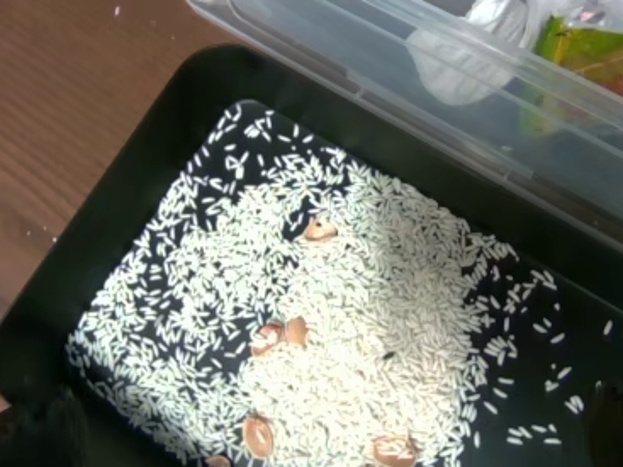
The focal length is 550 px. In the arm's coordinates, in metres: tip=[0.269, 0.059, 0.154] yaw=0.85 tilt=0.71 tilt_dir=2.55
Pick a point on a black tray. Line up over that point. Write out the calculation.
Black tray: pixel (226, 75)
Where the gripper would land: (365, 379)
Gap right in the image: about -0.067 m
Gap up in the image: about 0.145 m
Image right, in the arm's axes = (cos(yaw), sin(yaw)) = (cos(0.85), sin(0.85)) = (0.660, 0.751)
Image up, in the arm's axes = (-sin(yaw), cos(yaw)) = (-0.751, 0.660)
Move = gap right * image right + gap up * image up = -0.067 * (0.660, 0.751) + 0.145 * (-0.751, 0.660) = (-0.153, 0.045) m
Goal = tip + move = (0.269, 0.059) + (-0.153, 0.045) = (0.116, 0.104) m
Length of the move = sqrt((-0.153)^2 + 0.045^2) = 0.159 m
Lined up before the move (within 0.02 m)? 0.159 >= 0.02, so no
